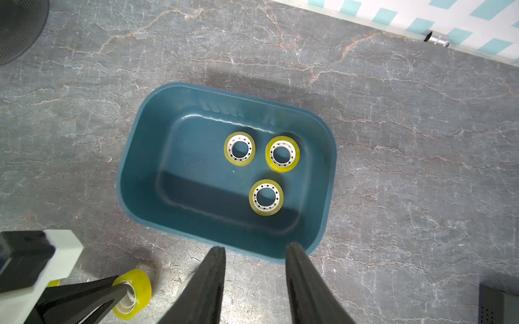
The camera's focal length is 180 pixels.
For alignment with the yellow tape roll at (265, 211), the direction of travel is right.
In this image, the depth of the yellow tape roll at (265, 211) is roughly 25 centimeters.
